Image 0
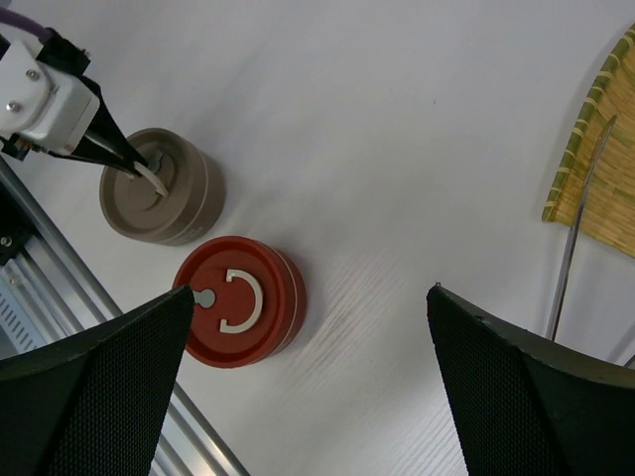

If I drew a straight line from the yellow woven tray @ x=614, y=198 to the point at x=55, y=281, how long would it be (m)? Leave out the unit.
0.596
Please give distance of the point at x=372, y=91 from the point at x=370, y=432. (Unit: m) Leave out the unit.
0.327
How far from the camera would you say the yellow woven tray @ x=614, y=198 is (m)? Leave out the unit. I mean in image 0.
0.299
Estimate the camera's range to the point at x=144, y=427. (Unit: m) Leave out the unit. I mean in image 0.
0.109
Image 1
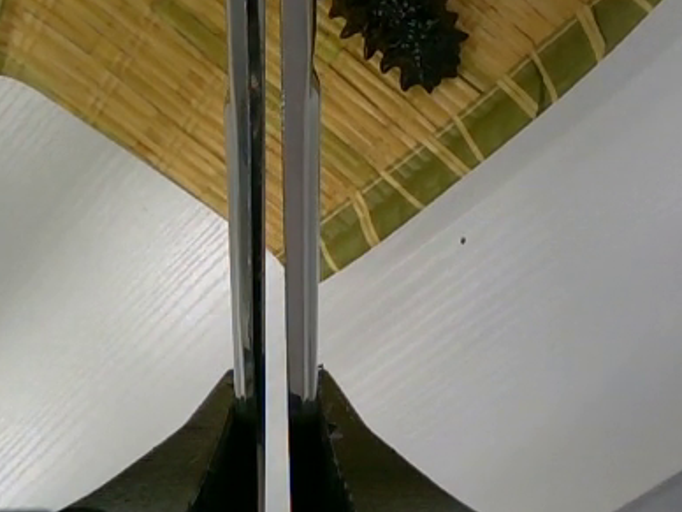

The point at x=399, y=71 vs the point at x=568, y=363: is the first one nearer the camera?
yes
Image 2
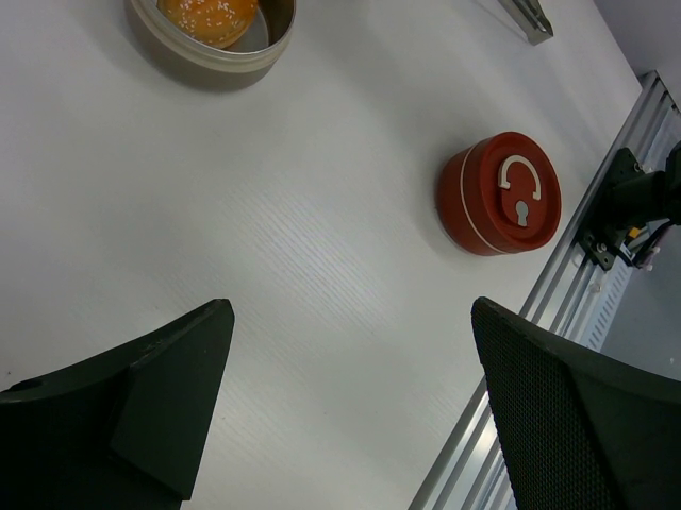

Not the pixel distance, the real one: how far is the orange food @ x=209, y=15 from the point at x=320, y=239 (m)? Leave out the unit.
0.180
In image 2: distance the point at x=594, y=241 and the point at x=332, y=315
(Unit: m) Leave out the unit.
0.386
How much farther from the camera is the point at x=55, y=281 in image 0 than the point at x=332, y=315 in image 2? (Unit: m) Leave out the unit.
0.137
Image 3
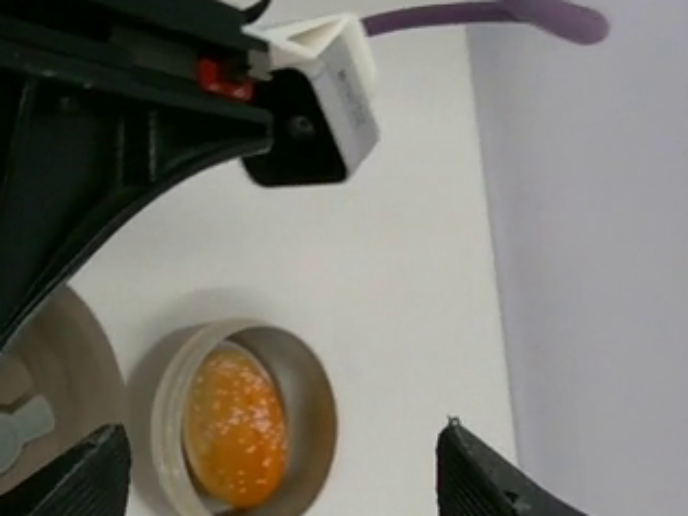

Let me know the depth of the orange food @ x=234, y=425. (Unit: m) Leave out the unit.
0.430
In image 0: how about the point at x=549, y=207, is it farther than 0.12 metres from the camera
yes
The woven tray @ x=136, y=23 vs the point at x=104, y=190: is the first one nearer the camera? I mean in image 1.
yes
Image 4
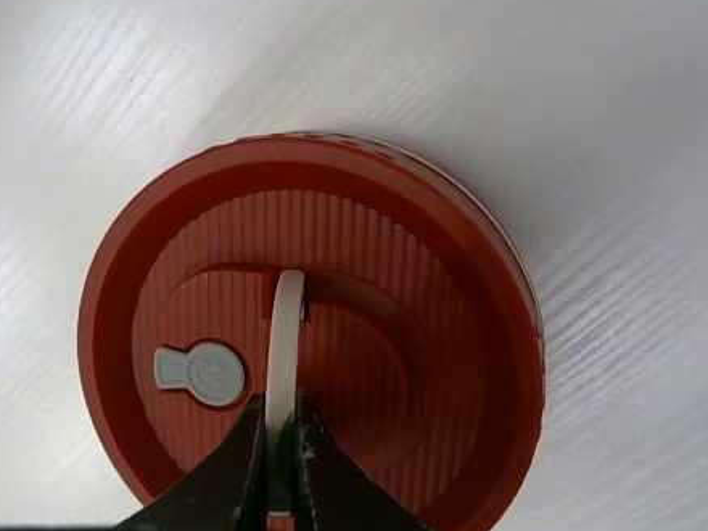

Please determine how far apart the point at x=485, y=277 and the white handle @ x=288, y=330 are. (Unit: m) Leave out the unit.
0.043
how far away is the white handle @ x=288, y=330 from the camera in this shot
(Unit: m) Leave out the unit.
0.123
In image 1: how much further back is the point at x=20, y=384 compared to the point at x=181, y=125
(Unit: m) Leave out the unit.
0.065
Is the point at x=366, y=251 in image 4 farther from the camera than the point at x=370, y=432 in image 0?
no
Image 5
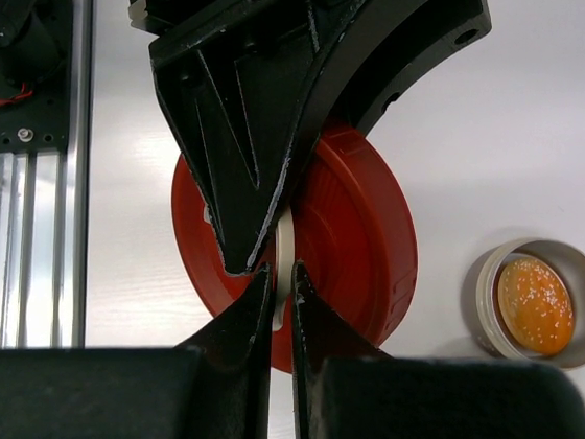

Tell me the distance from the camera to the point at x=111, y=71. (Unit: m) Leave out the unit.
0.431
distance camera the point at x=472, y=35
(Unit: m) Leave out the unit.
0.133
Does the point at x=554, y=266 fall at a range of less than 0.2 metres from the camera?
no
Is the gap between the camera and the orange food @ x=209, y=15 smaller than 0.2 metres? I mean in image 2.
no
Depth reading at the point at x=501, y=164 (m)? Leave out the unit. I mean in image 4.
0.185
